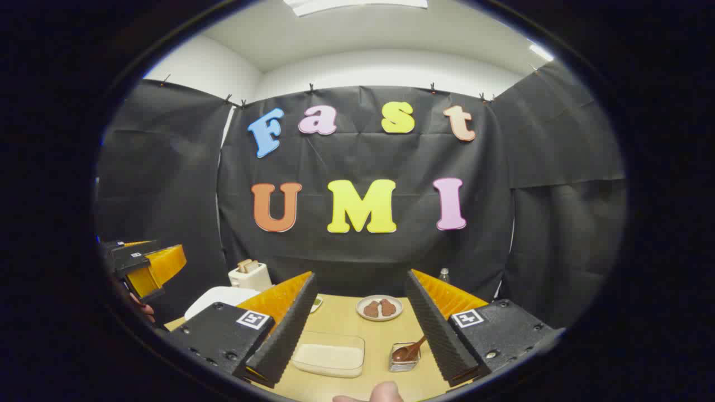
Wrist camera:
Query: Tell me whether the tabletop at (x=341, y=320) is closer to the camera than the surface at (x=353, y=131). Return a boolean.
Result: True
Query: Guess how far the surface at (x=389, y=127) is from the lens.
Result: 97.0 cm
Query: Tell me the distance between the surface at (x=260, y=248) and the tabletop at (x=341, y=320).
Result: 65.5 cm
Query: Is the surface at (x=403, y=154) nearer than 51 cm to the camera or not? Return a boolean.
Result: False
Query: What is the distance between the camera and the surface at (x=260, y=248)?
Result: 91.4 cm
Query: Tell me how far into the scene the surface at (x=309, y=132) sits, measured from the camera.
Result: 96.6 cm
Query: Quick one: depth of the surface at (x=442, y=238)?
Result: 87.1 cm
